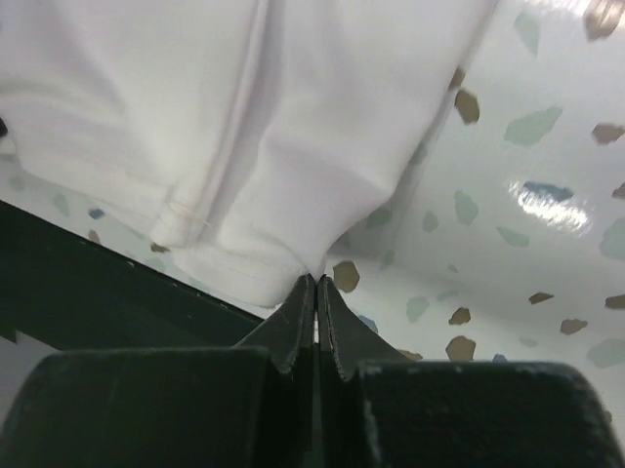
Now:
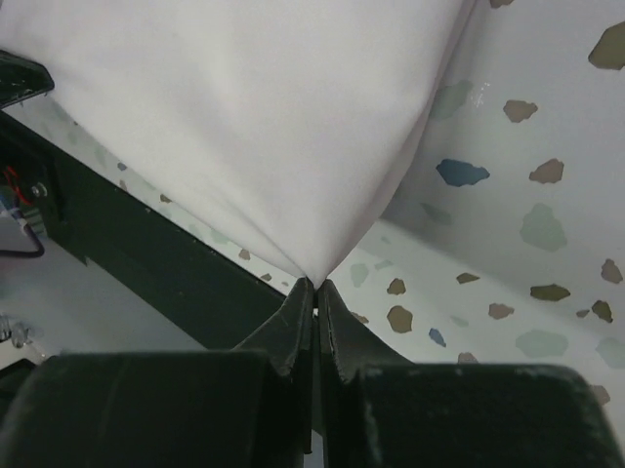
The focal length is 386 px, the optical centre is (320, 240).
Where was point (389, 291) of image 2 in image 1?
[451, 321]
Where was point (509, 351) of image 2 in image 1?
[579, 365]
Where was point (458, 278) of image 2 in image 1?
[530, 299]
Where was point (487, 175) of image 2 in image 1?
[571, 194]
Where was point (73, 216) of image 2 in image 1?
[5, 281]
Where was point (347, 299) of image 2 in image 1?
[398, 338]
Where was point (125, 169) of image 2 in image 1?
[101, 216]
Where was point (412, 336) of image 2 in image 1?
hidden
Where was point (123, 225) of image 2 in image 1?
[89, 285]
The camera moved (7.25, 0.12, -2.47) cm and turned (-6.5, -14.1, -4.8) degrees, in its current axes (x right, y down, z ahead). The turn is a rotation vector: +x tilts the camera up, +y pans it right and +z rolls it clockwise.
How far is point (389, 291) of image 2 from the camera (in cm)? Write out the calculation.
Same point in image 1: (451, 321)
Lens distortion: small
Without the rotation = (451, 321) rotated by (6.5, 14.1, 4.8) degrees = (558, 299)
Parallax in x = 558 - 389 = 169 px
Pixels from centre = 558 - 320 = 238 px
Depth = (focal length * move right - pixels from centre * move ahead) / parallax = (386 * 7.25 - 238 * (-2.47)) / 169 = (2798.5 - (-587.86)) / 169 = 3386.36 / 169 = 20.0 cm
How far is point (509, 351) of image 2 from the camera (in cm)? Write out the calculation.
Same point in image 1: (579, 365)
Lens distortion: small
Without the rotation = (579, 365) rotated by (6.5, 14.1, 4.8) degrees = (720, 370)
Parallax in x = 720 - 509 = 211 px
Pixels from centre = 720 - 320 = 400 px
Depth = (focal length * move right - pixels from centre * move ahead) / parallax = (386 * 7.25 - 400 * (-2.47)) / 211 = (2798.5 - (-988)) / 211 = 3786.5 / 211 = 17.9 cm
